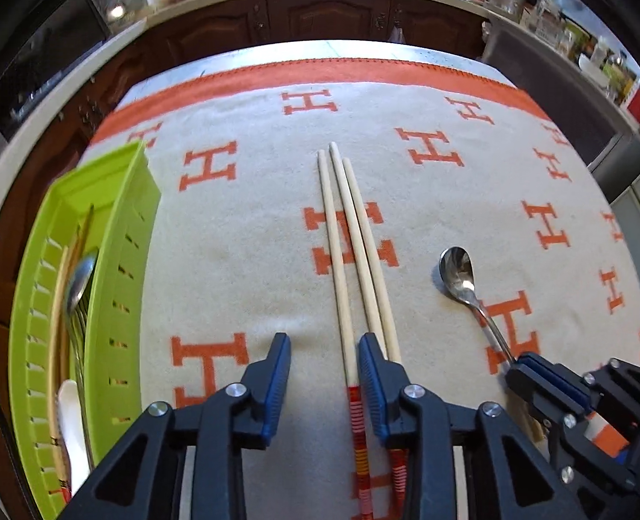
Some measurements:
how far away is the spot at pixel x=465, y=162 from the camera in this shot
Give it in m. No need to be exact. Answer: 0.18 m
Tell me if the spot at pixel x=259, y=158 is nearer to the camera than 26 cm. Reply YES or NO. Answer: YES
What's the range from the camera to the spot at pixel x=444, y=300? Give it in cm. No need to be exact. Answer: 13 cm
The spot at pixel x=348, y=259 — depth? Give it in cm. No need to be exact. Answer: 14 cm
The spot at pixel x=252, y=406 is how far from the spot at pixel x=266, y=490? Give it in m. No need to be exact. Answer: 0.07 m
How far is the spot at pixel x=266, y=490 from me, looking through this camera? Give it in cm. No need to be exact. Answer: 9 cm
